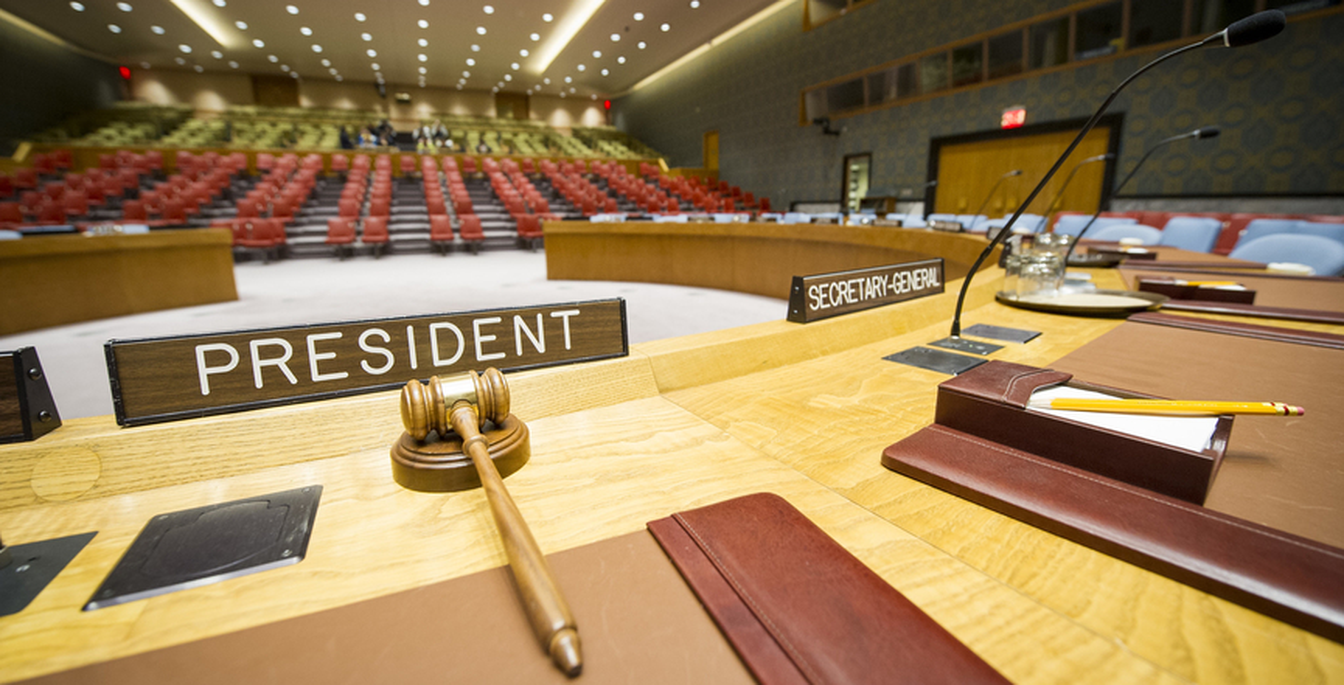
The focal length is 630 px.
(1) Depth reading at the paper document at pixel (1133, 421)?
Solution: The range from the camera to the paper document at pixel (1133, 421) is 15.7 inches.
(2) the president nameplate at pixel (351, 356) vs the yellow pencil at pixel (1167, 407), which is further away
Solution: Comparing the yellow pencil at pixel (1167, 407) and the president nameplate at pixel (351, 356), the more distant object is the president nameplate.
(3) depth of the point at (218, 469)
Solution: The photo places the point at (218, 469) at a depth of 16.0 inches.
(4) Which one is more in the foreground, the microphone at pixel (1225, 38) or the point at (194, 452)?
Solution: Comparing how far the microphone at pixel (1225, 38) and the point at (194, 452) are from the camera, the nearer is the point at (194, 452).
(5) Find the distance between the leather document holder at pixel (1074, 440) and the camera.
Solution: Along the camera's viewing axis, the leather document holder at pixel (1074, 440) is 14.8 inches out.
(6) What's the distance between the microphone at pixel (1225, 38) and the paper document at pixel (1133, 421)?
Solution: A straight line from the microphone at pixel (1225, 38) to the paper document at pixel (1133, 421) would be 14.5 inches long.
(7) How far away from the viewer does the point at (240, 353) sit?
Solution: The estimated depth of the point at (240, 353) from the camera is 17.0 inches.
